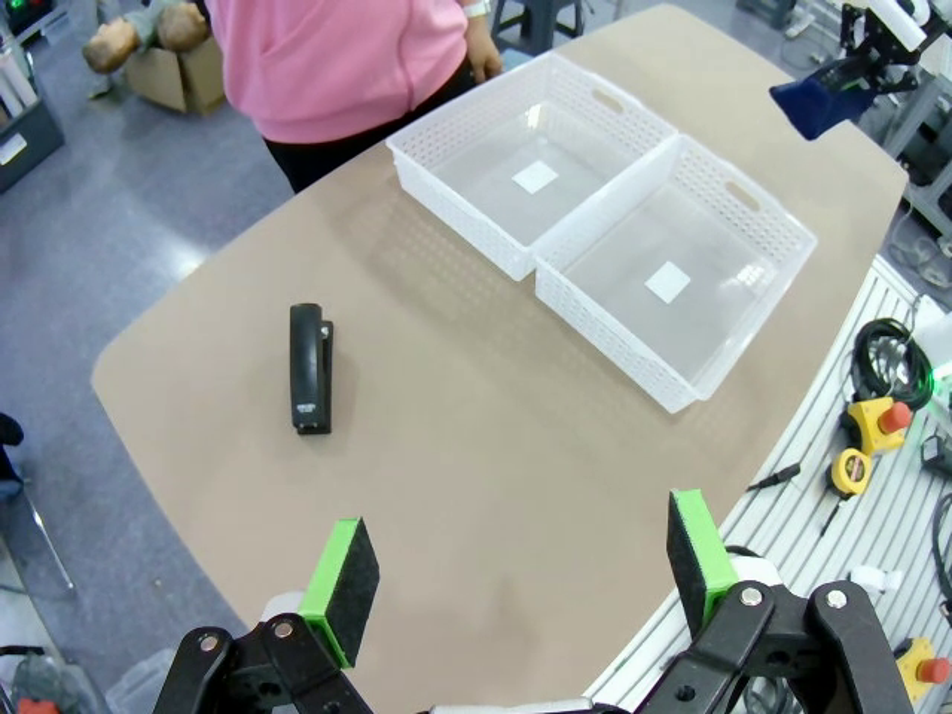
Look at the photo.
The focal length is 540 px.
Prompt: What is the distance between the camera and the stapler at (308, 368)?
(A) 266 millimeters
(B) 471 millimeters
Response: (B)

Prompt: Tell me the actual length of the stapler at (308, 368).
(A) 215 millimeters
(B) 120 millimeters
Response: (B)

